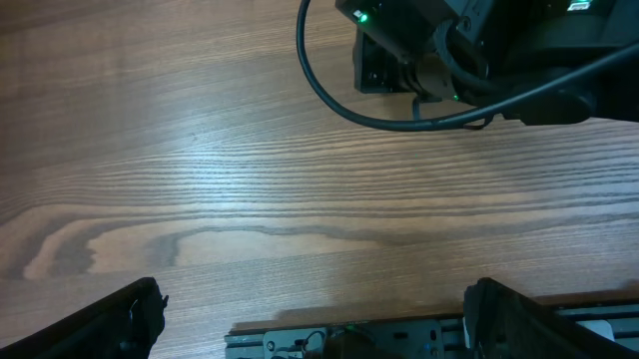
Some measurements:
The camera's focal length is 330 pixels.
Of the spot at <609, 326> and the spot at <136, 36>, which has the smaller depth? Use a full sentence.
Of the spot at <609, 326> and the spot at <136, 36>, the shallower in depth is the spot at <609, 326>.
Measured from the camera, is the spot at <352, 296> farther than the spot at <34, 72>?
no
Estimate the camera's range to the spot at <381, 82>. Measure in mm. Use a full sentence.
Judging by eye, the spot at <381, 82> is 302 mm from the camera.
How far does the camera sit from the spot at <301, 146> (mm)? Use a full sentence.
The camera sees the spot at <301, 146> at a depth of 419 mm.
Tell me how far it is between the spot at <301, 146> and the spot at <34, 72>. Measure in mm. Use a full sentence.
The Euclidean distance from the spot at <301, 146> to the spot at <34, 72> measures 423 mm.
